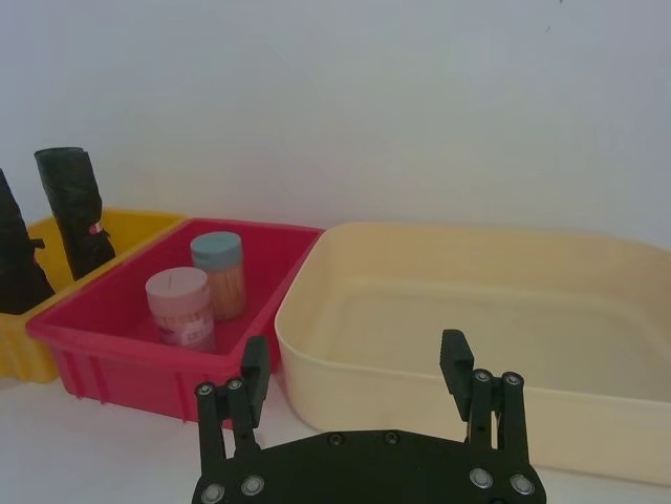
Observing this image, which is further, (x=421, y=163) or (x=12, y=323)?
(x=421, y=163)

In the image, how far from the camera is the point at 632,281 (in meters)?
0.45

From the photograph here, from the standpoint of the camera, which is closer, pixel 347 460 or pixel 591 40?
pixel 347 460

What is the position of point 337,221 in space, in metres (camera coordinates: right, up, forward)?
(0.002, 0.040, 0.551)

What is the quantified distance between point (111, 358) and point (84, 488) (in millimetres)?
83

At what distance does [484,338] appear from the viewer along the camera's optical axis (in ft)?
1.35

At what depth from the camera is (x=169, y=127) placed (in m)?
0.55

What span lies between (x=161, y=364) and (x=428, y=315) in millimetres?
275

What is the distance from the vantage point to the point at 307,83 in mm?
487

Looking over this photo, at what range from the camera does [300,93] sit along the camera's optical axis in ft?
1.62

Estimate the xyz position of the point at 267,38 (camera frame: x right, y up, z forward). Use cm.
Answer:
(-7.9, 24.6, 47.6)

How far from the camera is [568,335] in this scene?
0.41 meters

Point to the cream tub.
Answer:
(354, 365)

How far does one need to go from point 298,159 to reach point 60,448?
0.38m

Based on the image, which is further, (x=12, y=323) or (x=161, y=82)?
(x=161, y=82)

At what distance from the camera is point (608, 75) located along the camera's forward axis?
0.42 meters

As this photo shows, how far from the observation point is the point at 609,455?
0.26m

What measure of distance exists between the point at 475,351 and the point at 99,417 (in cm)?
32.9
